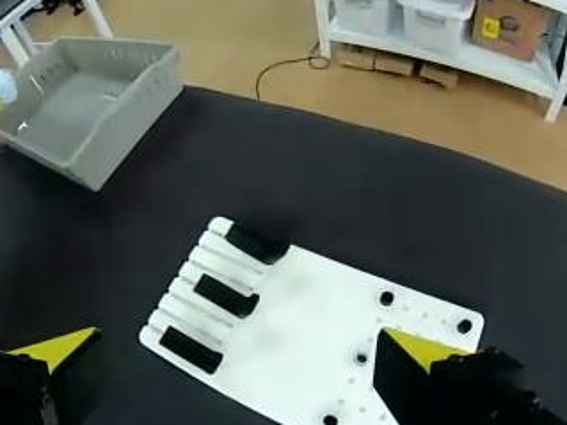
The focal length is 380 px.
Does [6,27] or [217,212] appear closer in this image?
[217,212]

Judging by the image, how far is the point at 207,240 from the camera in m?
0.388

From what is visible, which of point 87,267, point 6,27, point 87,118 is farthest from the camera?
point 6,27

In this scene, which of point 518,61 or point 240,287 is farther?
point 518,61

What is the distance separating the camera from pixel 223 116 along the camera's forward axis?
502mm

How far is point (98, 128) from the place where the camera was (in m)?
0.412

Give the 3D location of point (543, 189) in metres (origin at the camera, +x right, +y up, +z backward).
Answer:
(0.313, 0.025, -0.373)

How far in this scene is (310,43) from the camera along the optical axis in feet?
6.002

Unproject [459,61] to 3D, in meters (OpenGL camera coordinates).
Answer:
(0.768, 0.638, -1.398)

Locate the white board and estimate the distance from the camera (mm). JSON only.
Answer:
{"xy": [319, 351], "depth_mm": 315}

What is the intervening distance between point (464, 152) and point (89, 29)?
2804 millimetres

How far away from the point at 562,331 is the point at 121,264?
480mm

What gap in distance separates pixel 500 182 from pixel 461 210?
0.071 m

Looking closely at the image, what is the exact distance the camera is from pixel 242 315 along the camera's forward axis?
31.9cm

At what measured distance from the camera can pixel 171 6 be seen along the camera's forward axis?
2.354 metres

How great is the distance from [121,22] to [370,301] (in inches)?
111.33

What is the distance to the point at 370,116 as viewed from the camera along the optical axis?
1501 mm

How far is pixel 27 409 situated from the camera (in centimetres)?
5.8
